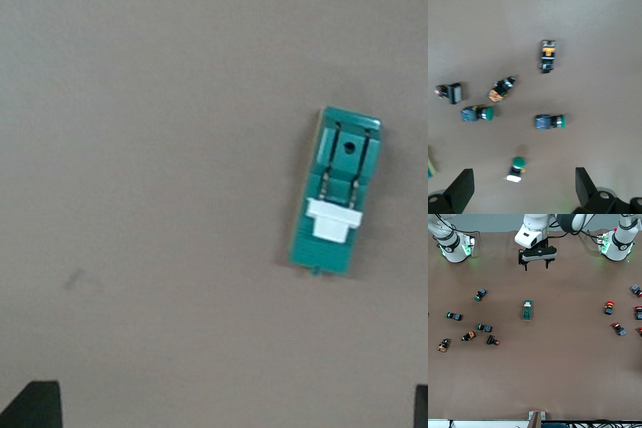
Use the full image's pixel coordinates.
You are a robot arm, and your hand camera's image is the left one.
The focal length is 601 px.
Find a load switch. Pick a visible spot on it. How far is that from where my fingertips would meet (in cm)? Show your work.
Where the fingertips would meet: at (237, 418), depth: about 16.4 cm
Load switch: at (336, 190), depth: about 43.1 cm
Forward = object depth - fingertip depth = 43.1 - 16.4 = 26.7 cm
Right of the fingertips: about 5.4 cm
Down from the fingertips: about -6.3 cm
Distance = sqrt(forward^2 + right^2 + down^2) = sqrt(26.7^2 + 5.4^2 + (-6.3)^2) = 28.0 cm
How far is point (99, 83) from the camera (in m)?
0.462
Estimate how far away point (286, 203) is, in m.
0.468
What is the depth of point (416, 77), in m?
0.471
